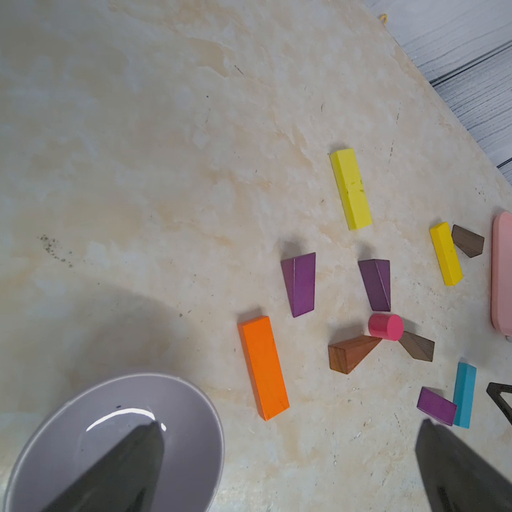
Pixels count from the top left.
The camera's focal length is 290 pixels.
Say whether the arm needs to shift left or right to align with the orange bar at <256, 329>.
Left, that's it.
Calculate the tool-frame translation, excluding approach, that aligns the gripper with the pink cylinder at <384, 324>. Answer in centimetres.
You'd move 12.3 centimetres right and 12.1 centimetres down.
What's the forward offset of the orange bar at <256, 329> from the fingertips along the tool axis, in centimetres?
15.8 centimetres or so.
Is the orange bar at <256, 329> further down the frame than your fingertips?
No.
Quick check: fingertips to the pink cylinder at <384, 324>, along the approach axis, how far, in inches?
It's 8.6 inches.
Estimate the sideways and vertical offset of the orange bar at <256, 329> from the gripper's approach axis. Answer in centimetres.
Move the gripper 2.4 centimetres left and 8.2 centimetres down.
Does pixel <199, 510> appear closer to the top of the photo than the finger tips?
No.
